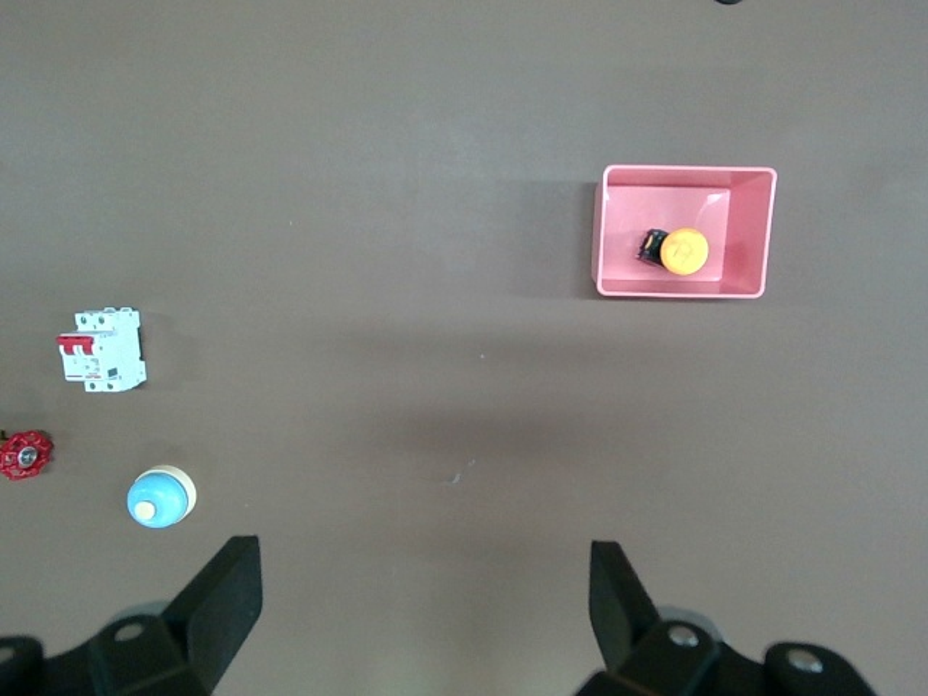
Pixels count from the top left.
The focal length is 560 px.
From the wrist cam's point of view, where is the pink bin at <622, 232> relative to the gripper's aim, horizontally and vertically (mm)? 165 to the right, 129 up
The yellow button at <677, 253> on the left side of the tool? Answer yes or no. no
From what the wrist cam shows, up or down to be dead-on the yellow button at <677, 253>? up
